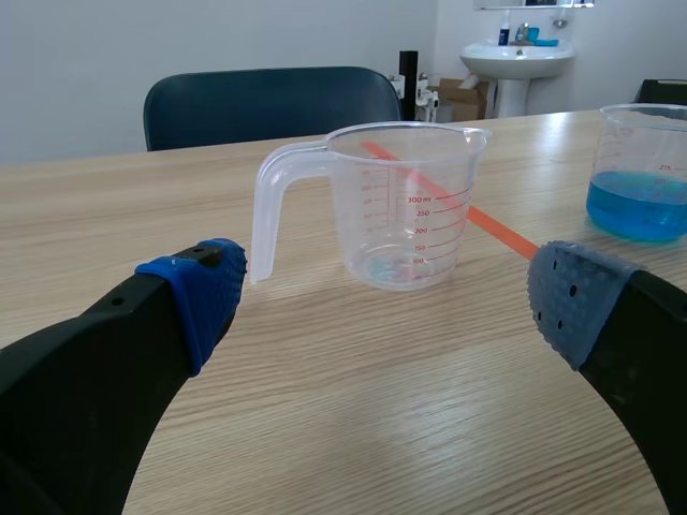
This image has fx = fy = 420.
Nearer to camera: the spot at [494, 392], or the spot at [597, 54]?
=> The spot at [494, 392].
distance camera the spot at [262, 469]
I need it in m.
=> About 0.159m.
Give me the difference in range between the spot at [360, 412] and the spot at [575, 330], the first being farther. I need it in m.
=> About 0.081m.
